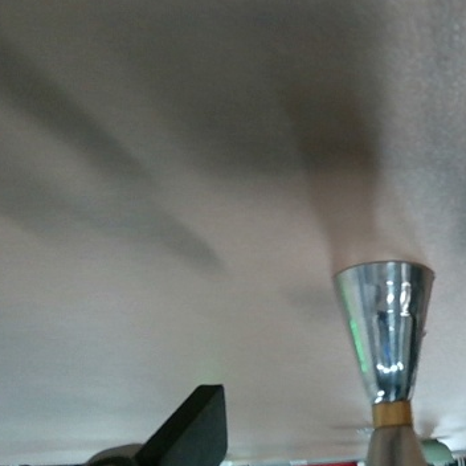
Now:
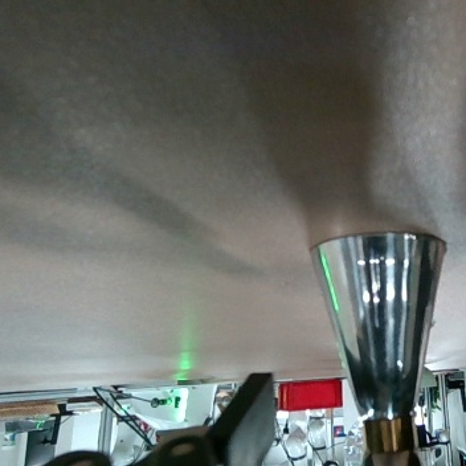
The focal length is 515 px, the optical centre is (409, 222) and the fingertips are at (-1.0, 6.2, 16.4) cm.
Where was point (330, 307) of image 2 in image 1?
[349, 329]
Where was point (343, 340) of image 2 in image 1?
[357, 355]
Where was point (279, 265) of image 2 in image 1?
[306, 294]
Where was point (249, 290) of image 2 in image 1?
[278, 323]
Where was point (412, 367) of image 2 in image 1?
[410, 367]
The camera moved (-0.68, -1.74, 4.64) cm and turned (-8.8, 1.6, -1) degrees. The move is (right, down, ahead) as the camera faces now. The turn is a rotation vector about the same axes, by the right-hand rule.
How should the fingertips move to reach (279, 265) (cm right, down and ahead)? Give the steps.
Same point in image 1: (306, 294)
Lens distortion: small
Corrected for the turn = (306, 294) rotated by (8.8, -1.6, 1) degrees = (291, 213)
Disparity in y = 213 - 265 = -52 px
Pixels from centre = 213 - 222 = -9 px
Depth = (focal length * move down - pixels from centre * move ahead) / disparity = (515 * (-1.74) - (-9) * 4.64) / (-52) = (-896.1 - (-41.76)) / (-52) = -854.34 / (-52) = 16.4 cm
Right of the camera = (x - centre x) * depth / focal length = (279 - 409) * 16.4 / 515 = -4.1 cm
Down from the camera = (y - centre y) * depth / focal length = (265 - 222) * 16.4 / 515 = 1.4 cm
From the fingertips = (right, down, depth) - fingertips = (-4.1, 1.4, 16.4) - (-1.0, 6.2, 16.4) = (-3.1, -4.8, 0.0) cm
Would closing now pinch that exact spot? no
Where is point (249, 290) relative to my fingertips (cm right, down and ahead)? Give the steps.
Same point in image 1: (278, 323)
Lens distortion: small
Corrected for the turn = (278, 323) rotated by (8.8, -1.6, 1) degrees = (264, 241)
Disparity in y = 241 - 290 = -49 px
Pixels from centre = 241 - 222 = 19 px
Depth = (focal length * move down - pixels from centre * move ahead) / disparity = (515 * (-1.74) - 19 * 4.64) / (-49) = (-896.1 - 88.16) / (-49) = -984.26 / (-49) = 20.1 cm
Right of the camera = (x - centre x) * depth / focal length = (249 - 409) * 20.1 / 515 = -6.2 cm
Down from the camera = (y - centre y) * depth / focal length = (290 - 222) * 20.1 / 515 = 2.7 cm
From the fingertips = (right, down, depth) - fingertips = (-6.2, 2.7, 20.1) - (-1.0, 6.2, 16.4) = (-5.2, -3.5, 3.7) cm
Would closing now pinch that exact spot? no
